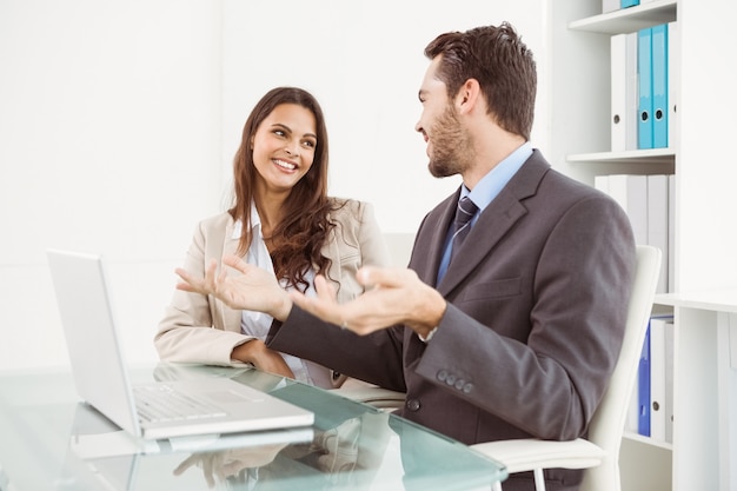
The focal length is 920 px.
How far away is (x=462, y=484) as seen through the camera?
118cm

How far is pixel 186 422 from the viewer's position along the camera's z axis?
1.40m

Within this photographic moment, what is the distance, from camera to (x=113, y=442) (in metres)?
1.36

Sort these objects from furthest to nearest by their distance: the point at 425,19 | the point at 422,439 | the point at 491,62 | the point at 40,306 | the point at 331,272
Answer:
the point at 425,19
the point at 40,306
the point at 331,272
the point at 491,62
the point at 422,439

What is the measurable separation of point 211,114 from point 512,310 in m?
2.67

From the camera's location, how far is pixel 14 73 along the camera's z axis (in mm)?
3658

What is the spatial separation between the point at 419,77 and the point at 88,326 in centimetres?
326

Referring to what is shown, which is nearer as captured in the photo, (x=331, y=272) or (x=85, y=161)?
(x=331, y=272)

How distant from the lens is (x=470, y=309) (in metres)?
1.71

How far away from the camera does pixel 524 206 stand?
1.75 meters

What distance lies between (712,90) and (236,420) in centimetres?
208

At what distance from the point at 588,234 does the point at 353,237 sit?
3.65 feet

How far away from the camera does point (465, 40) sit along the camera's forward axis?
76.9 inches

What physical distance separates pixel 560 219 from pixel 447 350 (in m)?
0.35

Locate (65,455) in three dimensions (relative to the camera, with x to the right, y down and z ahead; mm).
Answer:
(-430, 297, 1307)

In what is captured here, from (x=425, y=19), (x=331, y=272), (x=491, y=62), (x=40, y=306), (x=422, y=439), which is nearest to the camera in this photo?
(x=422, y=439)

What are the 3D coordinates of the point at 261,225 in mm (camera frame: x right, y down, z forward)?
(-310, -58, 2682)

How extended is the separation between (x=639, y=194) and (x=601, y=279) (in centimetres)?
153

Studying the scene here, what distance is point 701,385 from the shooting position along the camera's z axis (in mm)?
2814

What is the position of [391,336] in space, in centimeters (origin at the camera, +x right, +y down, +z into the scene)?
(5, 20, 203)

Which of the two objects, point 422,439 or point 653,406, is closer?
point 422,439

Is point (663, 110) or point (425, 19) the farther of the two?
point (425, 19)

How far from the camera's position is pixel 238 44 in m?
4.06
